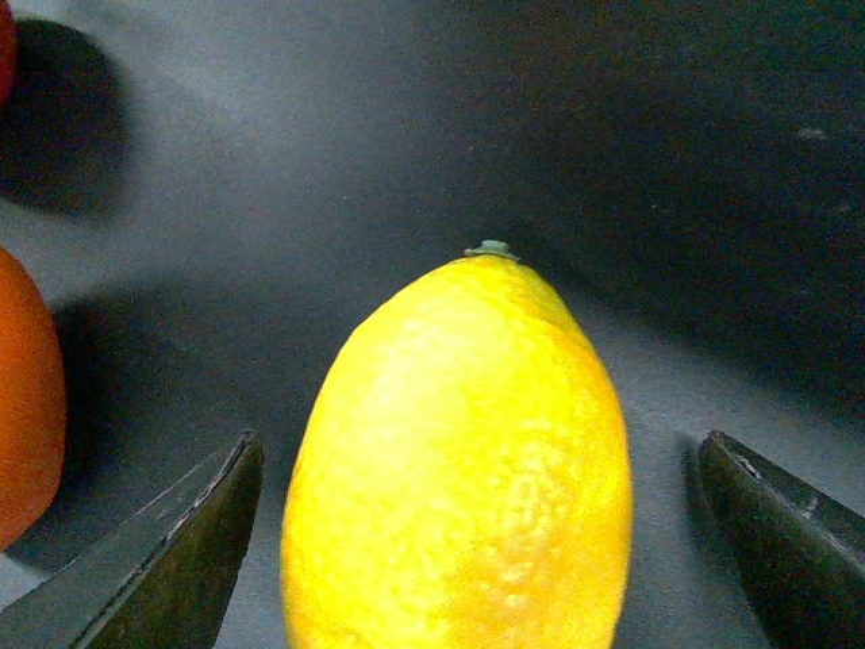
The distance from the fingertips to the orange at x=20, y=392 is 0.093 meters.
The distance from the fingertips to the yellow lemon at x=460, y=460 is 0.033 meters.
